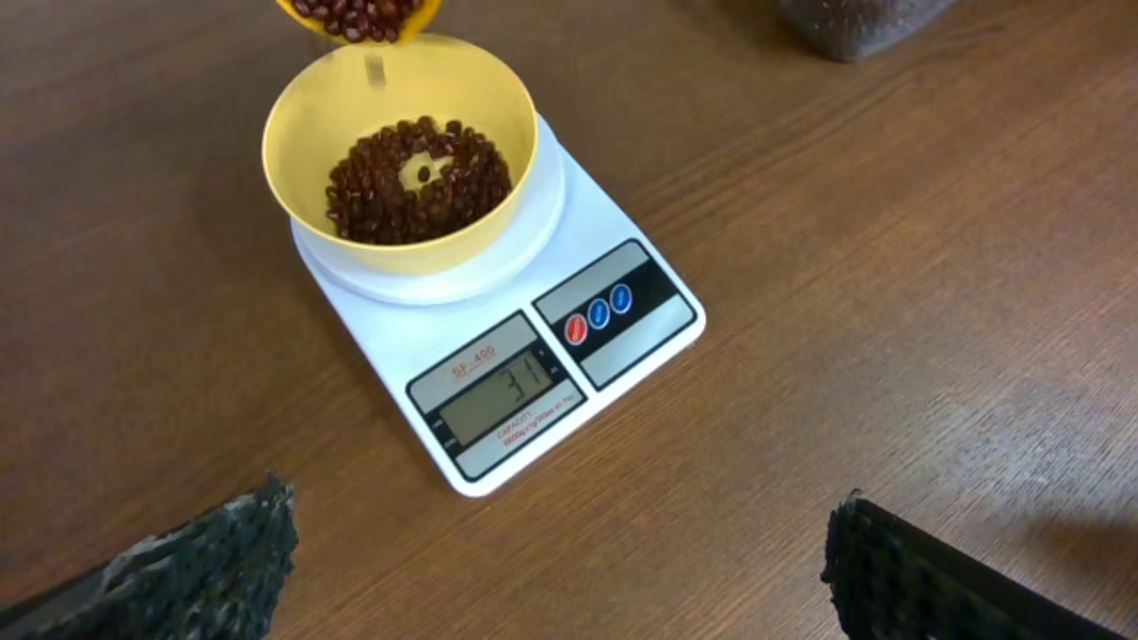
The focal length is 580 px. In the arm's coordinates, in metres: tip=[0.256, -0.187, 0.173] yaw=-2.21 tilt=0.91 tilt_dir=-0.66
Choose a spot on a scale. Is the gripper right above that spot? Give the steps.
Scale: pixel (532, 356)
Spot straight below the gripper: (557, 574)
Offset right in the picture ~ -0.014 m
Offset up in the picture ~ 0.098 m
Picture right, in the arm's axes = (cos(yaw), sin(yaw)) = (cos(-2.21), sin(-2.21)) = (-0.597, -0.803)
Picture up, in the arm's axes = (-sin(yaw), cos(yaw)) = (0.803, -0.597)
Move = offset right * picture right + offset up * picture up = -0.014 * (-0.597, -0.803) + 0.098 * (0.803, -0.597) = (0.087, -0.047) m
New position = tip + move = (0.256, -0.187) + (0.087, -0.047) = (0.343, -0.234) m
Length of the move = sqrt(0.087**2 + (-0.047)**2) = 0.099 m
Lined up (within 0.02 m)? 0.099 >= 0.02, so no
